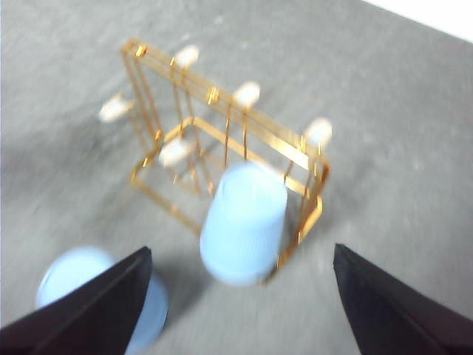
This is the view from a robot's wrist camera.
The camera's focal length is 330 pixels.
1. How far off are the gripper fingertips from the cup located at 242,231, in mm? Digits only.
136
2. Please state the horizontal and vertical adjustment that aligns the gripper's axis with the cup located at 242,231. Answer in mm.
1 left, 61 down
